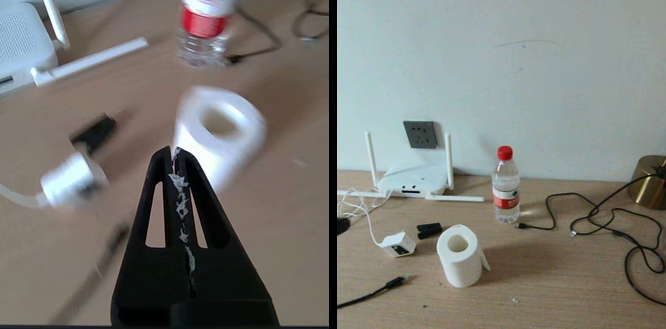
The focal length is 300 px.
Operator: Depth order question: does the white adapter at (73, 182) come after the point at (315, 129) going away from the camera? Reply YES or NO.
Robot: NO
Operator: In this image, is the point at (282, 224) over 700mm away from the camera? Reply YES or NO.
Robot: NO
Operator: Can you tell how far the point at (192, 50) is from the camera? Measure in mm. Roughly is fine.
Robot: 446mm
Operator: depth of the point at (65, 87)
Measure in mm. Roughly is fine.
Robot: 433mm
Operator: For the log: distance between the white adapter at (73, 182) and the point at (65, 87)? Measure in mm. Roughly is fine.
Robot: 171mm
Operator: how far the point at (230, 112) from the point at (308, 307)
Measure in mm. Roughly is fine.
Robot: 223mm
